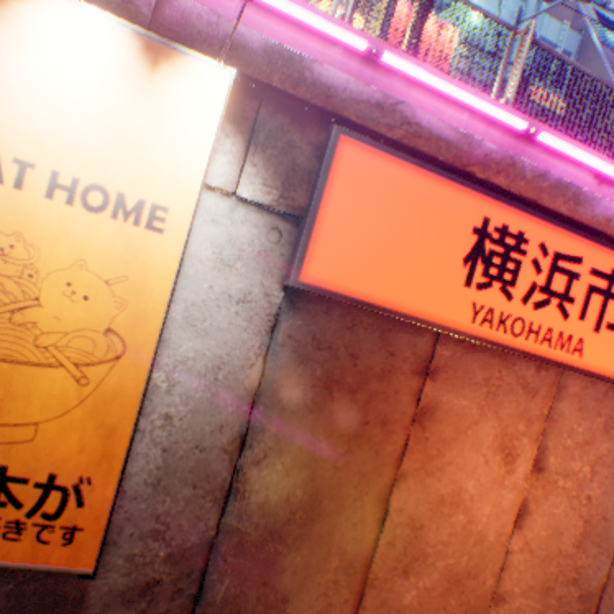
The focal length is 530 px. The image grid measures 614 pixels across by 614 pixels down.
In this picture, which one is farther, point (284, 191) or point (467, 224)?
point (467, 224)

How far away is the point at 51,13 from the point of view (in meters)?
3.70

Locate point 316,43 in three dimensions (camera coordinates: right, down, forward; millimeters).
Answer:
(61, -2782, 5670)

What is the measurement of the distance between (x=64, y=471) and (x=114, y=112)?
2.89m

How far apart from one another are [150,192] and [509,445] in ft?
17.9

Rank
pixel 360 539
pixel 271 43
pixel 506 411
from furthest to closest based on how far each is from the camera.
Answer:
pixel 506 411 → pixel 360 539 → pixel 271 43

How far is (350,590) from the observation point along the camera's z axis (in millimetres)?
6178

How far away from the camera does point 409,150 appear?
5769mm

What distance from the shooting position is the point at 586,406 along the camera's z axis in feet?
24.6

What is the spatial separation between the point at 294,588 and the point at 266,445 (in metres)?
1.74

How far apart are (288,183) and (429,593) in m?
5.26

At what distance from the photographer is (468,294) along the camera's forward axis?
627cm

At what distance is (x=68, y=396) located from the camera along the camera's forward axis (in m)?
3.99

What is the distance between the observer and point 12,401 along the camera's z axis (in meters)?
3.81

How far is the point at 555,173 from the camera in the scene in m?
7.26

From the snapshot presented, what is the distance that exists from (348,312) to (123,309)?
2544 mm

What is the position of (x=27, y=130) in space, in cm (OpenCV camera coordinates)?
(-208, -131, 369)

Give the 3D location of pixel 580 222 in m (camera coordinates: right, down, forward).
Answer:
(3.24, -1.01, 6.82)

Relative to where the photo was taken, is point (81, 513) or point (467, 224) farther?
point (467, 224)

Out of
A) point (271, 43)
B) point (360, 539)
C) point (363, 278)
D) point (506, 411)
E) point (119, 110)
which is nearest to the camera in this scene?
point (119, 110)

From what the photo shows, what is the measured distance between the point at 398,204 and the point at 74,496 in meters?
4.22

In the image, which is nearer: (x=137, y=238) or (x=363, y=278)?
(x=137, y=238)

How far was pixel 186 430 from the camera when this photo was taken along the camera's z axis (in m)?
5.12
